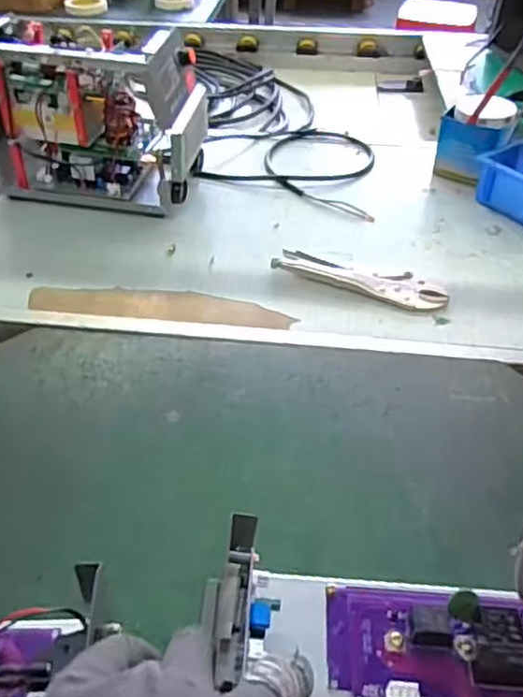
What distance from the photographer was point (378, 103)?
4.755 feet

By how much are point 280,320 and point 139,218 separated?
28.6 cm

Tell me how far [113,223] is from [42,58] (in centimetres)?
23.3

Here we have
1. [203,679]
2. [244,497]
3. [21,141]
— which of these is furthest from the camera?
[21,141]

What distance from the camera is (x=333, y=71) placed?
1.52 metres

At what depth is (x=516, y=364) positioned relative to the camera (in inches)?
28.61

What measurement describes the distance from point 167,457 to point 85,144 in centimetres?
48.3

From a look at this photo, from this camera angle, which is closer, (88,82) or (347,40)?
(88,82)

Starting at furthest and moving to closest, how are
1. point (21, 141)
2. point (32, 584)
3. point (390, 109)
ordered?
point (390, 109), point (21, 141), point (32, 584)

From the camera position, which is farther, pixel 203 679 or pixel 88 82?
pixel 88 82

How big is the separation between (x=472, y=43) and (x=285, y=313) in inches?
44.65

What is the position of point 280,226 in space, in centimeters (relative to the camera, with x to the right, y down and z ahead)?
(2.6, -17.3, 90.3)

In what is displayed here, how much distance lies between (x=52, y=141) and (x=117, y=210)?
128 mm

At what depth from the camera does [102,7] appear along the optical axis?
1629 millimetres

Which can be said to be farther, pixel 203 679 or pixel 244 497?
pixel 244 497

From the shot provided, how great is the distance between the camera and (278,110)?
4.531ft

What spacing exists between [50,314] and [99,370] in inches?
4.44

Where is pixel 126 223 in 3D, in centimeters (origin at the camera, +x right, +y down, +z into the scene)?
(-19.2, -17.8, 89.6)

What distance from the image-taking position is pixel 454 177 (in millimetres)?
1006

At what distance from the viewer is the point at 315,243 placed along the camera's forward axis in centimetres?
87.6

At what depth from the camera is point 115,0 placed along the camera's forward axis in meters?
1.68

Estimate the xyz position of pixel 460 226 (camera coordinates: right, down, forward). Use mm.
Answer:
(283, -174, 912)

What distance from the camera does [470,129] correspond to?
938mm
